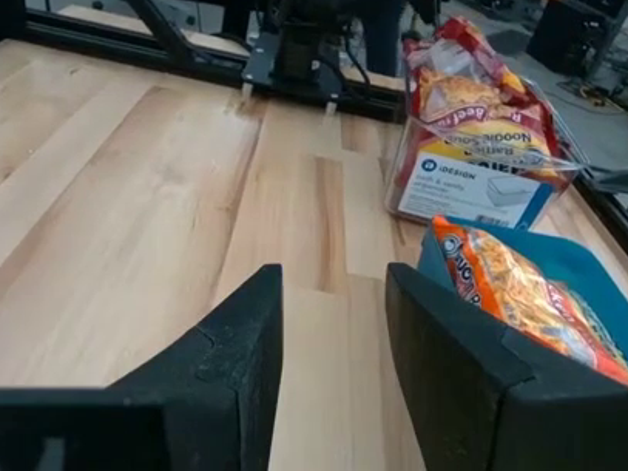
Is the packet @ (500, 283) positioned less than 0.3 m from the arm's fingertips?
yes
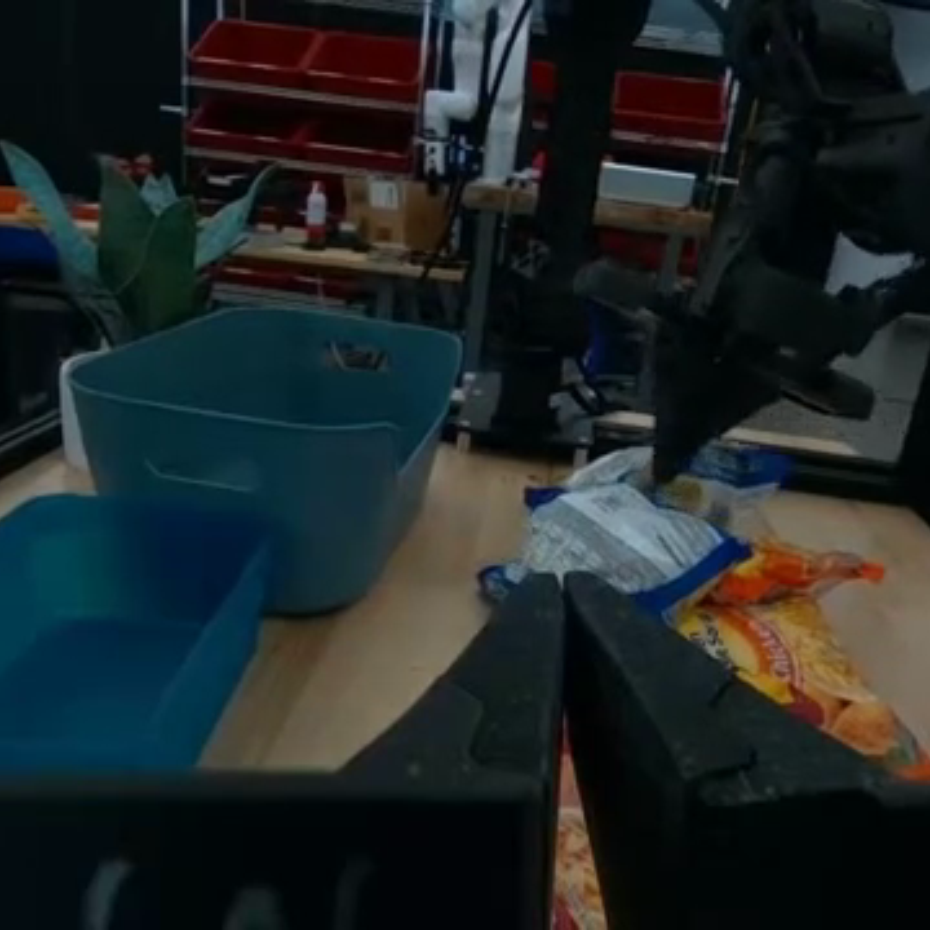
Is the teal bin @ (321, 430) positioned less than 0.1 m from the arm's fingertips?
no
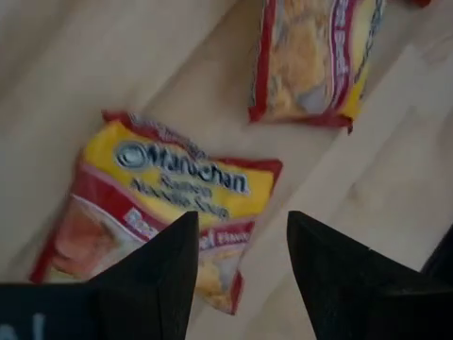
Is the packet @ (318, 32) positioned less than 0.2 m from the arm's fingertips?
yes
